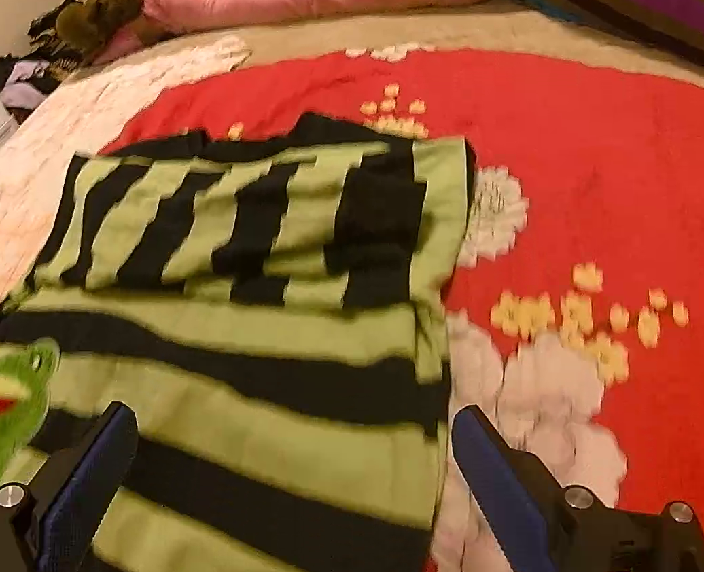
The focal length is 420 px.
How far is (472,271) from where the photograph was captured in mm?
269

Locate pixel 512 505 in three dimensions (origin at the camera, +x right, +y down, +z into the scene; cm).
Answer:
(3.6, 4.6, 7.7)

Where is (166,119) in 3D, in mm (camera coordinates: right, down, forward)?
(-232, -218, 466)

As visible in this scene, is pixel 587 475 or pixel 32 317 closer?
pixel 587 475

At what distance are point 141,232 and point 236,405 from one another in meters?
0.185

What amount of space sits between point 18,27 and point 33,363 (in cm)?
247.6

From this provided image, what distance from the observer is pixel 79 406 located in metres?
0.238

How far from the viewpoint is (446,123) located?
14.87 inches

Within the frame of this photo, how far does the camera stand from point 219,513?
183mm

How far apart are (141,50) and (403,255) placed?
1053 mm

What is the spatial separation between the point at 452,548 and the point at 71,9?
132.6cm

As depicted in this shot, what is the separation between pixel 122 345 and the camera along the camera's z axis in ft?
0.826

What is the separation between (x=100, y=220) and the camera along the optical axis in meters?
0.324

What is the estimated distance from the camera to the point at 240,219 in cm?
30.3

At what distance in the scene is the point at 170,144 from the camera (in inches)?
16.48

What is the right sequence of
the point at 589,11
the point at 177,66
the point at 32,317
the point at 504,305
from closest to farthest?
the point at 504,305, the point at 32,317, the point at 589,11, the point at 177,66
